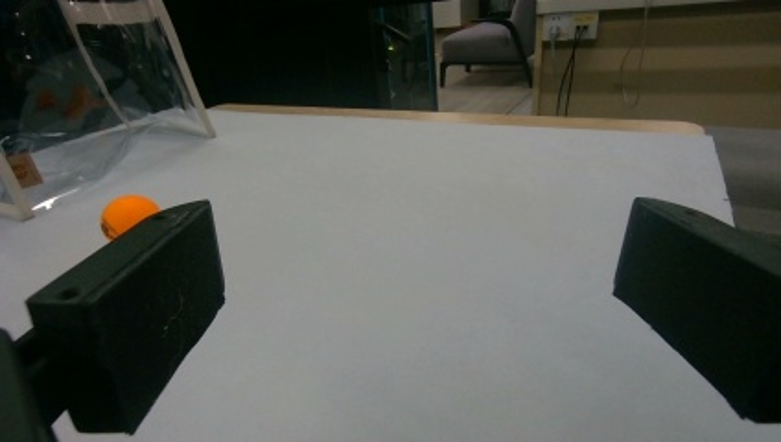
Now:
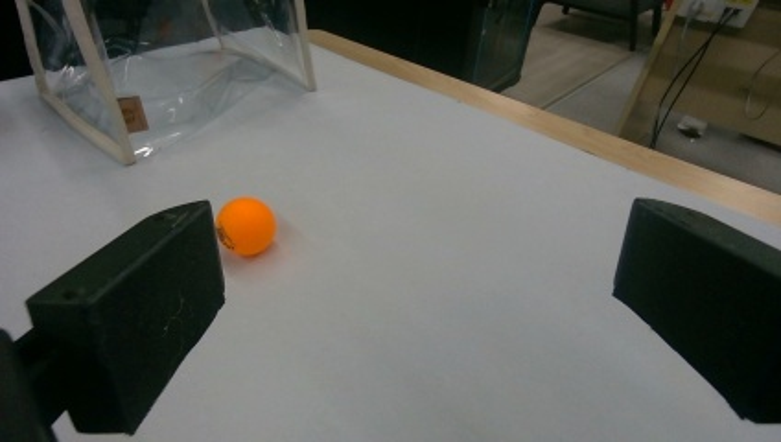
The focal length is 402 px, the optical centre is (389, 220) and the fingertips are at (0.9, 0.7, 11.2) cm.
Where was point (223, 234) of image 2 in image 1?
[111, 229]
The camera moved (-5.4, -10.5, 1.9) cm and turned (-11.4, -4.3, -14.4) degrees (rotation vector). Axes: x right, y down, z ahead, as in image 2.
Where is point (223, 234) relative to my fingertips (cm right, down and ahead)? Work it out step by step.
Match in image 1: (111, 229)
Lens distortion: small
With the camera's turn undone = (111, 229) rotated by (11.4, 4.3, 14.4) degrees = (162, 85)
Parallax in y = 85 − 234 = -149 px
Pixels from centre = 85 − 220 = -135 px
Depth = (focal length × move down − pixels from centre × move ahead) ÷ parallax = (402 × (-10.5) − (-135) × 1.9) ÷ (-149) = (-4221 − (-256.5)) ÷ (-149) = -3964.5 ÷ (-149) = 26.6 cm
Right of the camera = (x − centre x) × depth ÷ focal length = (223 − 389) × 26.6 ÷ 402 = -11.0 cm
Down from the camera = (y − centre y) × depth ÷ focal length = (234 − 220) × 26.6 ÷ 402 = 0.9 cm
From the fingertips = (right, down, depth) − fingertips = (-11.0, 0.9, 26.6) − (0.9, 0.7, 11.2) = (-11.9, 0.2, 15.4) cm
Is that point where the fingertips would close? no
